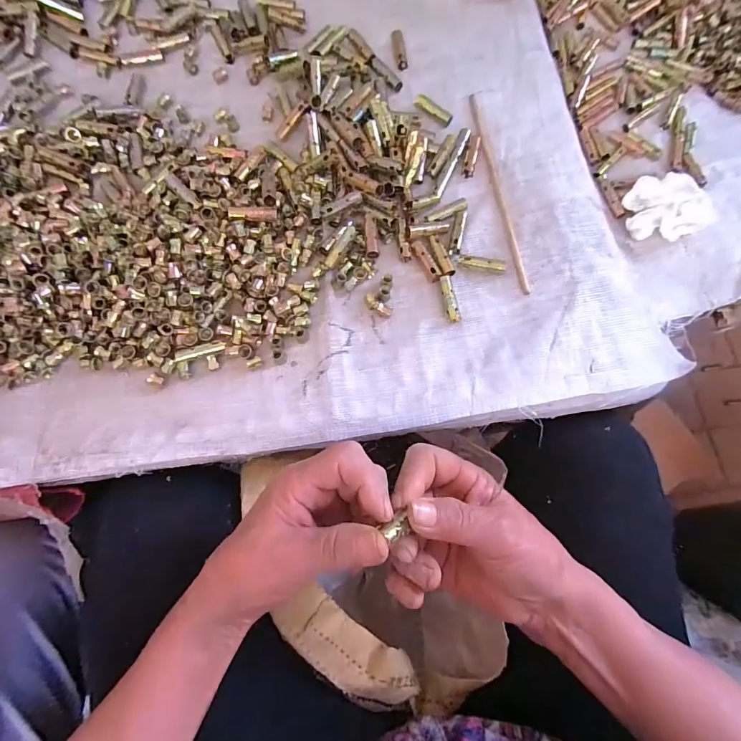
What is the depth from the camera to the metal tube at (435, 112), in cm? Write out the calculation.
Edges: (415, 97), (450, 122)
True size parallel to the image plane ≈ 4.2 cm
Size in the image = √((450 − 415)² + (122 − 97)²) = 43 px
Focal length ≈ 400 px
Depth = focal length × true size / size in the image = 400 × 4.2 / 43 = 39.1 cm
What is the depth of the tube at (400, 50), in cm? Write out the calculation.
Edges: (395, 29), (403, 70)
True size parallel to the image plane ≈ 4.3 cm
Size in the image = √((403 − 395)² + (70 − 29)²) = 42 px
Depth = focal length × true size / size in the image = 400 × 4.3 / 42 = 41.0 cm
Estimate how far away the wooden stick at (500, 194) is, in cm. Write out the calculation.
Edges: (471, 94), (528, 295)
True size parallel to the image plane ≈ 19.3 cm
Size in the image = √((528 − 471)² + (295 − 94)²) = 209 px
Depth = focal length × true size / size in the image = 400 × 19.3 / 209 = 36.9 cm
